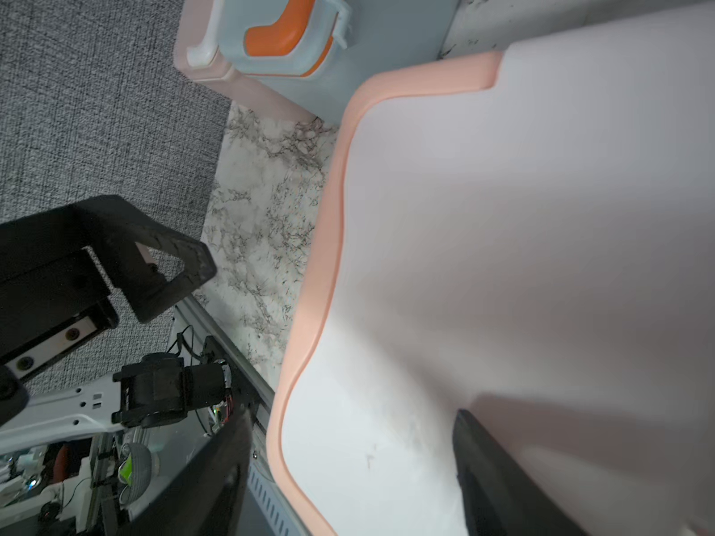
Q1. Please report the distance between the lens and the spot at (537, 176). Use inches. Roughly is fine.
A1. The camera is 4 inches from the spot at (537, 176).

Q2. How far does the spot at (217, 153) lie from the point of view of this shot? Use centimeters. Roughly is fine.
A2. I'd estimate 71 centimeters.

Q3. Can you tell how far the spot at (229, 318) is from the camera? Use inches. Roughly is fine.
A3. Roughly 22 inches from the viewpoint.

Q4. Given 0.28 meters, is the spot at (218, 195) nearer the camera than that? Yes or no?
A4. No.

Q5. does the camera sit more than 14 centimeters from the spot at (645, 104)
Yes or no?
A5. No.

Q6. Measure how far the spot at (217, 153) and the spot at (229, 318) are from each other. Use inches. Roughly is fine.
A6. About 15 inches.

